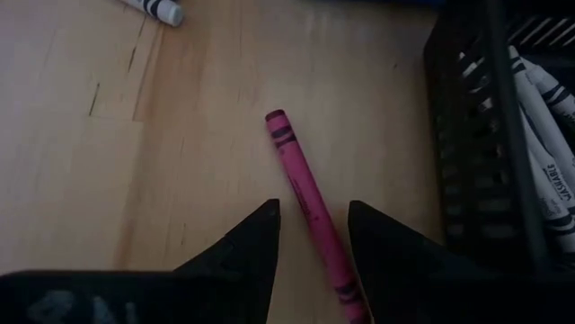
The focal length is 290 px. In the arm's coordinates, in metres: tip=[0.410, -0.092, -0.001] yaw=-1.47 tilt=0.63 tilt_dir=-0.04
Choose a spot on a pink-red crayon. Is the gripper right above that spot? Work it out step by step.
Pink-red crayon: at (301, 184)
Where the gripper would land: (316, 215)
Gap right in the image ≈ -0.006 m
Gap up in the image ≈ 0.012 m
Image right, in the arm's axes = (cos(yaw), sin(yaw)) = (cos(-1.47), sin(-1.47)) = (0.101, -0.995)
Image up, in the arm's axes = (-sin(yaw), cos(yaw)) = (0.995, 0.101)
Move = gap right · image right + gap up · image up = -0.006 · (0.101, -0.995) + 0.012 · (0.995, 0.101) = (0.011, 0.007) m
Target = tip + move = (0.410, -0.092) + (0.011, 0.007) = (0.421, -0.085) m
Length of the move = √(0.011² + 0.007²) = 0.013 m
Lined up (within 0.02 m)? 0.013 < 0.02, so yes
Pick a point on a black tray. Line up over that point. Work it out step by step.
Black tray: at (486, 135)
Where the gripper would land: (316, 215)
Gap right in the image ≈ 0.044 m
Gap up in the image ≈ 0.020 m
Image right, in the arm's axes = (cos(yaw), sin(yaw)) = (cos(-1.47), sin(-1.47)) = (0.101, -0.995)
Image up, in the arm's axes = (-sin(yaw), cos(yaw)) = (0.995, 0.101)
Move = gap right · image right + gap up · image up = 0.044 · (0.101, -0.995) + 0.020 · (0.995, 0.101) = (0.024, -0.042) m
Target = tip + move = (0.410, -0.092) + (0.024, -0.042) = (0.434, -0.134) m
Length of the move = √(0.024² + (-0.042)²) = 0.048 m
Lined up to begin with (within 0.02 m)? 0.048 ≥ 0.02, so no
